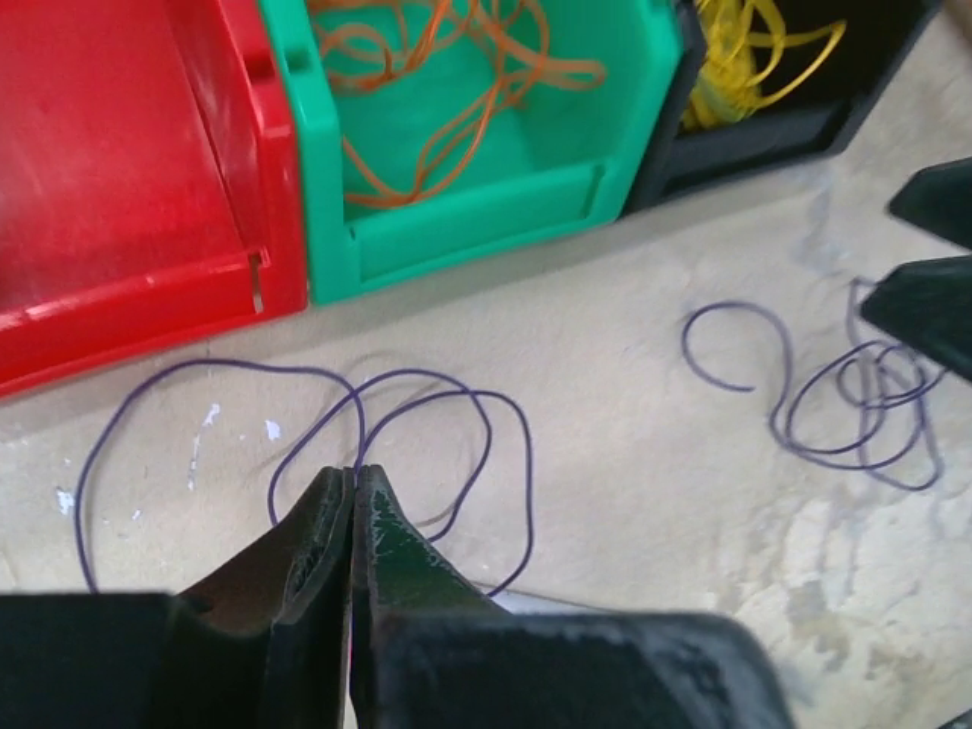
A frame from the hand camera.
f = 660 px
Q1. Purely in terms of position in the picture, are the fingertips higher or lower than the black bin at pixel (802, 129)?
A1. In the picture, the fingertips appear lower than the black bin at pixel (802, 129).

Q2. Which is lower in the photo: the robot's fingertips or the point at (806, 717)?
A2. The point at (806, 717) is lower in the photo.

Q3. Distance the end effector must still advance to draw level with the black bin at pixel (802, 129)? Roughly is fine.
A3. 16 centimetres.

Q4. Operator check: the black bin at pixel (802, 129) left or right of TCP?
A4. The answer is right.

